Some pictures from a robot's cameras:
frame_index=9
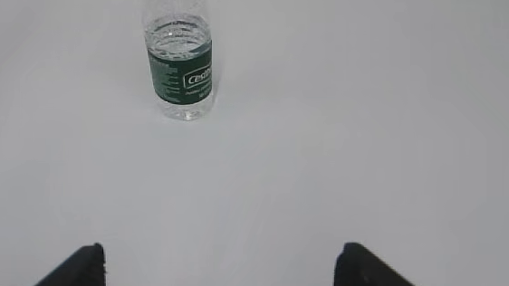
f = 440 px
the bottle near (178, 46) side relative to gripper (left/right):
left
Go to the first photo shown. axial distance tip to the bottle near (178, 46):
298 millimetres
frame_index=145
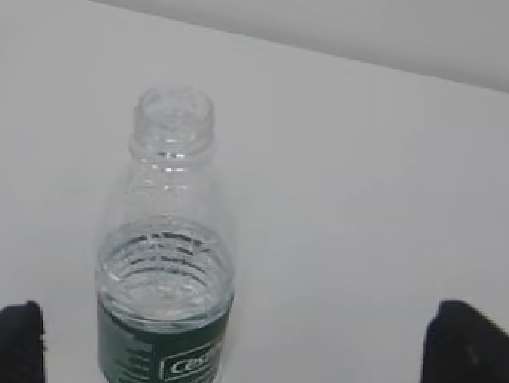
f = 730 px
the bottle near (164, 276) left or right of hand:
left
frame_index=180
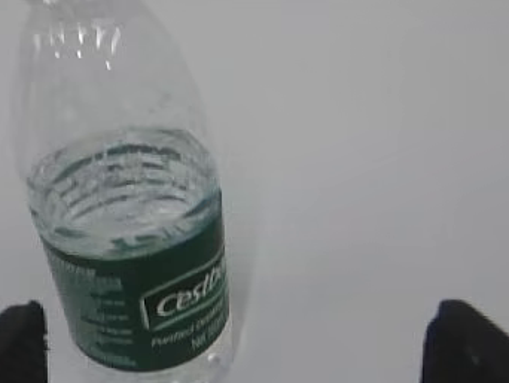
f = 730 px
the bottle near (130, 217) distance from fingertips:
97 millimetres
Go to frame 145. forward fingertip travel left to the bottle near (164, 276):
153 millimetres
